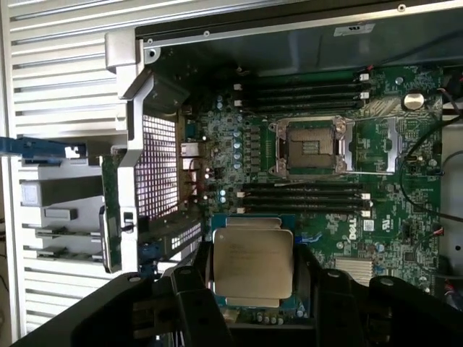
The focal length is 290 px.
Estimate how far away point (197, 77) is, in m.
0.355
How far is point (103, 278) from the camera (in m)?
0.462
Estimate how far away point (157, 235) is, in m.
0.291
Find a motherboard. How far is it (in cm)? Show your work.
Location: (311, 147)
Opposite edges: (205, 180), (439, 180)
Apparent span = 439 - 205 = 234 px
Physical span: about 28.0 cm
Distance from the camera = focal length * physical span / apparent span = 290 * 28.0 / 234 = 34.7 cm
